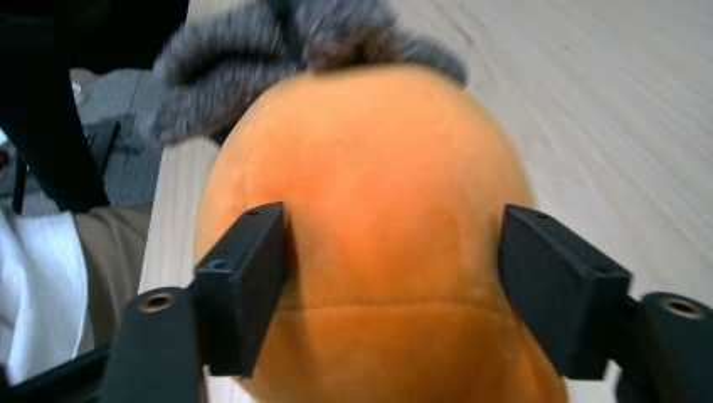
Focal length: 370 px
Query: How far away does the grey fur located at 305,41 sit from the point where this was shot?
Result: 5.2 in
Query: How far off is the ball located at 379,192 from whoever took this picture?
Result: 3.7 in
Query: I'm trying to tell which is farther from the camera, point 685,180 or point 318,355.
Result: Point 685,180
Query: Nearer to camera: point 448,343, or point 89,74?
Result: Point 448,343
